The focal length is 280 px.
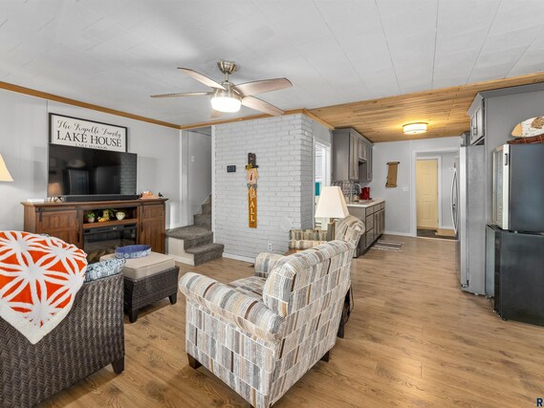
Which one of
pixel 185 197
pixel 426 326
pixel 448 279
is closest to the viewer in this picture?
pixel 426 326

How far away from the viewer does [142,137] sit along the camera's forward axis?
15.5 feet

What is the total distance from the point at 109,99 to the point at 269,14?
2865 mm

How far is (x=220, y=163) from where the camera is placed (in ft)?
16.1

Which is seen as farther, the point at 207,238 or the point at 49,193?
the point at 207,238

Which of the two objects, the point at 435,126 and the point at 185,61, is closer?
the point at 185,61

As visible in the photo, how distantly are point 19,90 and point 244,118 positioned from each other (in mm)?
2938

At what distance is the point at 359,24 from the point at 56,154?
149 inches

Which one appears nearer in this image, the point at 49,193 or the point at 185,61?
the point at 185,61

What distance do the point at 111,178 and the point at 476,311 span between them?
15.8 feet

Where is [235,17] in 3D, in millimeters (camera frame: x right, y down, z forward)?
(-259, -1308, 1923)

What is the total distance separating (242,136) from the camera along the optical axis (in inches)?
183

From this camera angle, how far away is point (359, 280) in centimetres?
371

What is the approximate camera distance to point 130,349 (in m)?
2.06

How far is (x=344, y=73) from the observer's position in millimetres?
2888

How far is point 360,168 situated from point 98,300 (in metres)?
6.20

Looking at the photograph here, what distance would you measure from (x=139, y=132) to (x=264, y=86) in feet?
10.4

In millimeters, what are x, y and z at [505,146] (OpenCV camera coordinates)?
(2093, -517, 2588)

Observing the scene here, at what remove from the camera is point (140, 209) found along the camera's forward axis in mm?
4216

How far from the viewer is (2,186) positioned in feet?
10.3

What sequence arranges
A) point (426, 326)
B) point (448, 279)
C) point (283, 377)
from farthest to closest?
point (448, 279)
point (426, 326)
point (283, 377)

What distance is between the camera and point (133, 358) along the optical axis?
1.95 meters

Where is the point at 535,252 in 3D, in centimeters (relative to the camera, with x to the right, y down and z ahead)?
(231, 43, 254)
